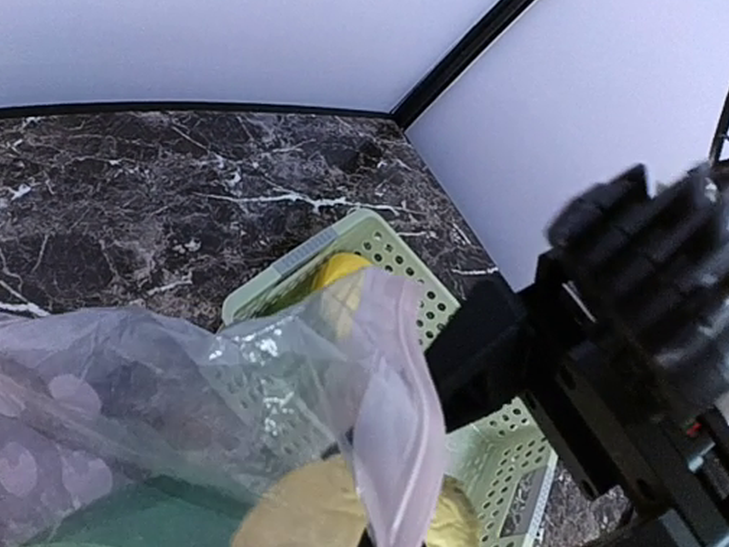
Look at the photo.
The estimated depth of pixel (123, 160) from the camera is 16.3 inches.
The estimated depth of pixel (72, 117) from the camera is 15.7 inches.
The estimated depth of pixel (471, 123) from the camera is 30.9 inches.
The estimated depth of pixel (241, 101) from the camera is 23.5 inches.
